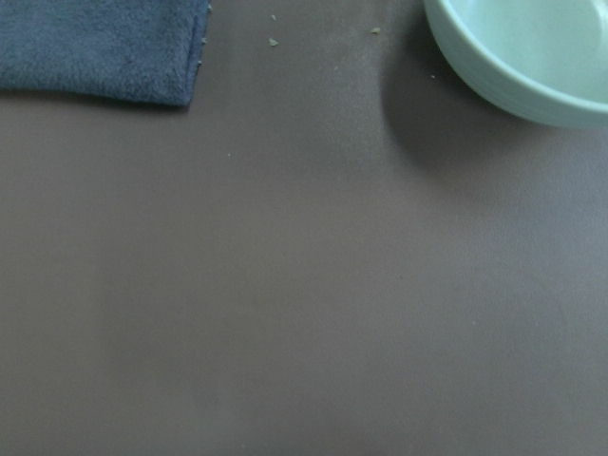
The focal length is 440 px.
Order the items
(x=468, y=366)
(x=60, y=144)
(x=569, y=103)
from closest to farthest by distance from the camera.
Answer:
(x=569, y=103) → (x=468, y=366) → (x=60, y=144)

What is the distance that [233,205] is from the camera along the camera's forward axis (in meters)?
0.200

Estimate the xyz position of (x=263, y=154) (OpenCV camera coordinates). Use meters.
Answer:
(-0.019, -0.033, 0.203)

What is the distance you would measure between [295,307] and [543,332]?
0.106 metres

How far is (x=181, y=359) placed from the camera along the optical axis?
0.622 ft

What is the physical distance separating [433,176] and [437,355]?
7.9 centimetres

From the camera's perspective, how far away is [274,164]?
0.202 meters

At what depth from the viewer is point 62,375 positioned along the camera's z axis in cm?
19.0

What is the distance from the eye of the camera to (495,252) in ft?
0.634

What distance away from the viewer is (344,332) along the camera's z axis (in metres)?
0.189

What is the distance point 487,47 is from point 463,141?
4.5 cm

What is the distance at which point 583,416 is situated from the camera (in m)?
0.181

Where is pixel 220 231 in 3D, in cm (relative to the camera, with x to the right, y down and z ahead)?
(-3.8, 0.2, 19.8)

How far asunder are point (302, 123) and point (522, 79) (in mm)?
95

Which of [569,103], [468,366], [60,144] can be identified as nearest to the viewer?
[569,103]

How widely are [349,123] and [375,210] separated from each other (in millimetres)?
43

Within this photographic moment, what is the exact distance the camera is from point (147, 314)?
193 mm

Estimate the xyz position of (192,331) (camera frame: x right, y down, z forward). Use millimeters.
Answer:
(-49, 46, 191)

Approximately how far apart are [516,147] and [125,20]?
191 millimetres

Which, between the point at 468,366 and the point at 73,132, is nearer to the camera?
the point at 468,366

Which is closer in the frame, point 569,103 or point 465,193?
point 569,103

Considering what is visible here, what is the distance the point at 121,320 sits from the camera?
193 mm
